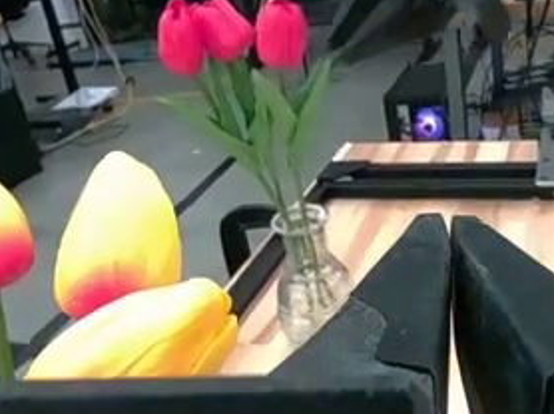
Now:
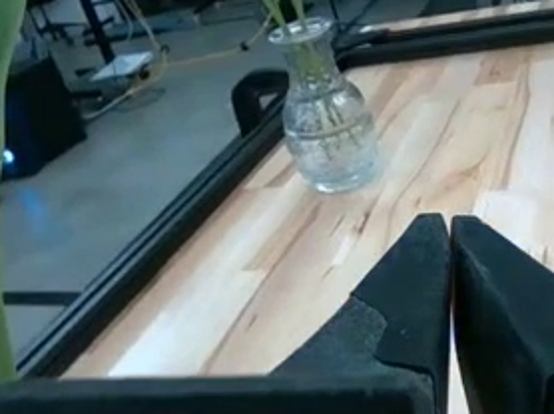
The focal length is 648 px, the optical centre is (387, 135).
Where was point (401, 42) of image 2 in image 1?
[380, 179]
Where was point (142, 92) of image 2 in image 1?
[103, 127]
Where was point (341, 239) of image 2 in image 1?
out of view
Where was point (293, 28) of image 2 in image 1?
[293, 216]
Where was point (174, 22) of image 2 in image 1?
[141, 53]
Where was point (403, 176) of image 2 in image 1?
hidden
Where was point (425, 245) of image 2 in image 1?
on the gripper
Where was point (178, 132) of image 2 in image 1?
hidden
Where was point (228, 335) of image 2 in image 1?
out of view
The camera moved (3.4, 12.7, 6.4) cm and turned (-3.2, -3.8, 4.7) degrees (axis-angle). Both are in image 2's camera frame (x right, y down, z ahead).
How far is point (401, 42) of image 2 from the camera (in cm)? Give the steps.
Same point in image 1: (380, 179)
Lens distortion: small
Corrected for the turn = (380, 179) rotated by (3.2, 3.8, -4.7) degrees = (425, 141)
Disparity in y = 141 - 42 = 99 px
Pixels from centre = 141 - 135 = 6 px
Depth = (focal length * move down - pixels from centre * move ahead) / disparity = (648 * 12.7 - 6 * 6.4) / 99 = (8229.6 - 38.4) / 99 = 8191.2 / 99 = 82.7 cm
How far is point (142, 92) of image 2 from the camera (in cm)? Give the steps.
Same point in image 1: (103, 127)
Lens distortion: small
Corrected for the turn = (103, 127) rotated by (3.2, 3.8, -4.7) degrees = (151, 112)
Disparity in y = 112 - 92 = 20 px
Pixels from centre = 112 - 135 = -23 px
Depth = (focal length * move down - pixels from centre * move ahead) / disparity = (648 * 12.7 - (-23) * 6.4) / 20 = (8229.6 - (-147.2)) / 20 = 8376.8 / 20 = 418.8 cm
